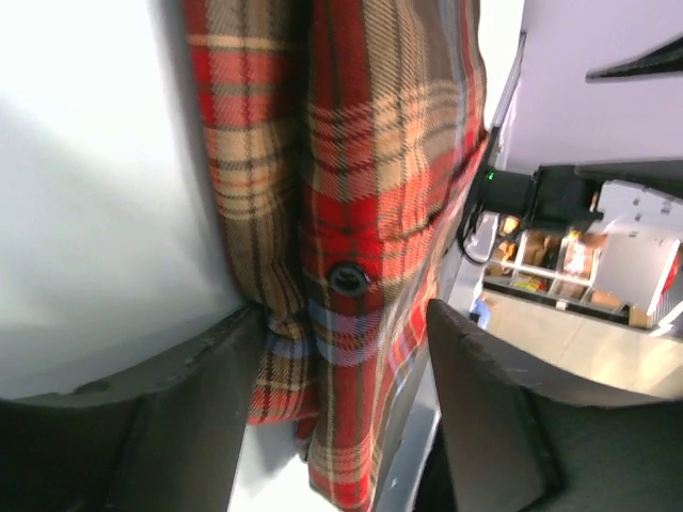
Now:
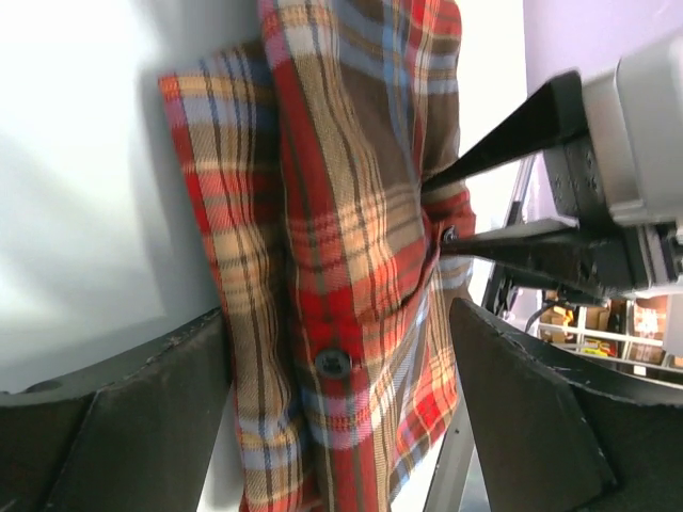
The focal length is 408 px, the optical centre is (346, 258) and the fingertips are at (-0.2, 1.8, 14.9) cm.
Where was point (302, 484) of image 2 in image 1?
[304, 389]
